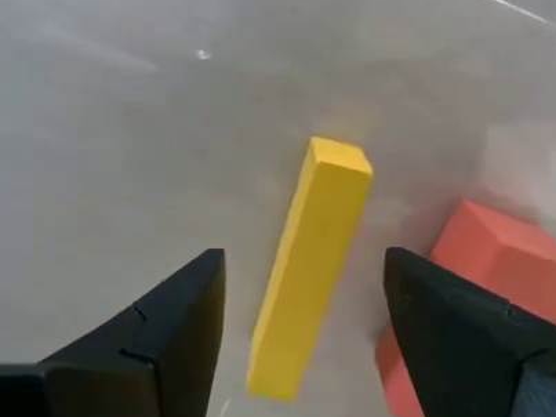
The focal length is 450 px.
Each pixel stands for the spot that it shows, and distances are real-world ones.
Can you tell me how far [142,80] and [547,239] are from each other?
0.12 meters

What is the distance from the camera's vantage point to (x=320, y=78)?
118 mm

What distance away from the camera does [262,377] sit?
130mm

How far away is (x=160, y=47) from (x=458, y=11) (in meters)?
0.08

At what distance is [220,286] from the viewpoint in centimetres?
9.2

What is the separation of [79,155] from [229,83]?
5.1 centimetres

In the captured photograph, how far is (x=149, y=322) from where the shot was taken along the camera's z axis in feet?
0.23

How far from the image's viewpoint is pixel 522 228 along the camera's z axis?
0.12 meters

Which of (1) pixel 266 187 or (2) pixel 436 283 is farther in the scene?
(1) pixel 266 187

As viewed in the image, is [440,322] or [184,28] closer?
[440,322]

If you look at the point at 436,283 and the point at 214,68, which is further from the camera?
the point at 214,68

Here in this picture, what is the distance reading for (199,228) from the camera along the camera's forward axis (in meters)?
0.14

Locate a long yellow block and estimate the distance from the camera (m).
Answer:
[309,265], 0.115 m

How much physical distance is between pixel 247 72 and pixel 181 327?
2.94 inches

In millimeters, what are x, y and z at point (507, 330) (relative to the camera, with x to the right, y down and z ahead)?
(34, 18, 68)

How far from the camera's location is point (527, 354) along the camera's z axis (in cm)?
6.2

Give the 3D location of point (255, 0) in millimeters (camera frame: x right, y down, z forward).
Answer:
(-6, -53, 112)

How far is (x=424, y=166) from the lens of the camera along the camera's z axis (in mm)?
126

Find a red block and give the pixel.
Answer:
(498,282)
